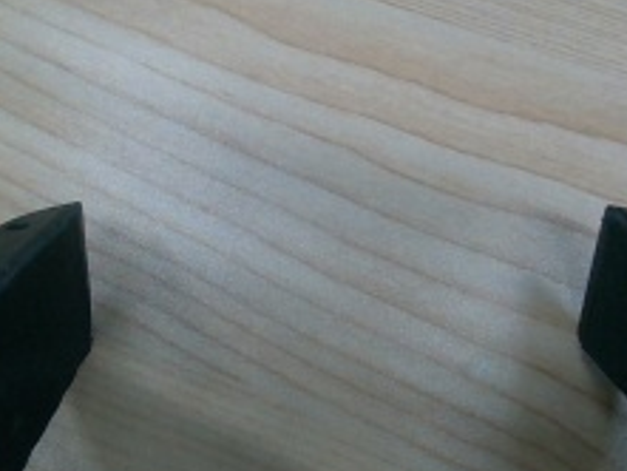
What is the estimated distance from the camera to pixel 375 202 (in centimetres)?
11.3

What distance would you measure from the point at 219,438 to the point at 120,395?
0.02 metres

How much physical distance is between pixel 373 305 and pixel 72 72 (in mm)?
77

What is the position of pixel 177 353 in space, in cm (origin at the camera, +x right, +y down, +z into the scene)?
(-2.2, 1.9, 9.9)

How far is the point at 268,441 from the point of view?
0.09 meters

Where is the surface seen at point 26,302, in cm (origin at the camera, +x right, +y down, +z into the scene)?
(-3.3, 0.8, 7.0)

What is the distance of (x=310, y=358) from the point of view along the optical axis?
0.10 meters

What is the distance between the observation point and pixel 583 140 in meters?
0.12

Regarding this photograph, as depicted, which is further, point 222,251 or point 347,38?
point 347,38

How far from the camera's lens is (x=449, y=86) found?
12.5cm

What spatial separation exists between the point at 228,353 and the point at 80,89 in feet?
0.20

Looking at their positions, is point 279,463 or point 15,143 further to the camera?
point 15,143

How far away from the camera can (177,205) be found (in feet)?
0.36

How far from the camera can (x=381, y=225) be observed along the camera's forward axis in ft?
0.36

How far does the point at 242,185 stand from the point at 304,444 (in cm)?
4.6

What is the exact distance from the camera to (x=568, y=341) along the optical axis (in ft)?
0.34

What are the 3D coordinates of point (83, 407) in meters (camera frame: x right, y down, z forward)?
(-0.036, 0.027, 0.094)

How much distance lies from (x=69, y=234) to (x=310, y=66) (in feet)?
0.21

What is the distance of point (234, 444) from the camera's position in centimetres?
9.3

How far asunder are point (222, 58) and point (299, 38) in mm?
17
